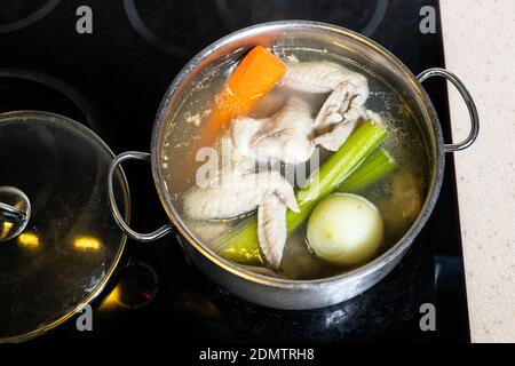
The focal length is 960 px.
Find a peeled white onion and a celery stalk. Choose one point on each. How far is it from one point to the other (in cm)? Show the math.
Peeled white onion: pixel (345, 229), depth ≈ 76.6 cm
Celery stalk: pixel (307, 196), depth ≈ 79.2 cm
Offset in the image plane ≈ 3.9 cm
Depth offset = 79.2 − 76.6 = 2.6 cm
Distance = √(offset in the image plane² + depth offset²) = √(3.9² + 2.6²) = 4.7 cm
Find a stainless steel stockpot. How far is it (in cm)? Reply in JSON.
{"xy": [342, 48], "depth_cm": 83.2}
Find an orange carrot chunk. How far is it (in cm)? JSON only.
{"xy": [244, 90], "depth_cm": 84.2}
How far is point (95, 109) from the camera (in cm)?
87.9
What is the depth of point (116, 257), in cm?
81.3
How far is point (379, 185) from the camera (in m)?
0.803
